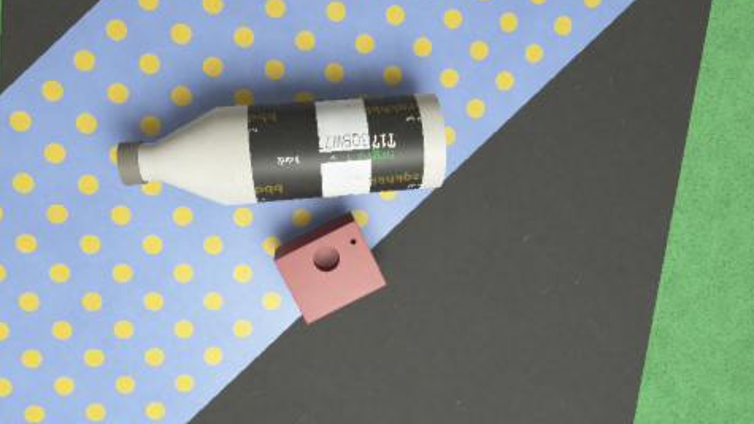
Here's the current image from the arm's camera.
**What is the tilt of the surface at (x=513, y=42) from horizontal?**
Around 0 deg.

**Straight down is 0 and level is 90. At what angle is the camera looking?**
Around 12 deg.

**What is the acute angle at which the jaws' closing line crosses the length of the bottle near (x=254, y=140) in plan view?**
Around 4 deg.

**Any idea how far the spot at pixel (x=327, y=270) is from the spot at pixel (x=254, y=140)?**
Around 111mm.

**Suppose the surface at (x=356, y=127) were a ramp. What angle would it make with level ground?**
Around 25 deg.

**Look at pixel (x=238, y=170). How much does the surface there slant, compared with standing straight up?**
Around 76 deg.

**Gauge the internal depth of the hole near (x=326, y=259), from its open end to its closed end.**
Around 14mm.

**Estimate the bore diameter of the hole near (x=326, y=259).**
Around 19mm.

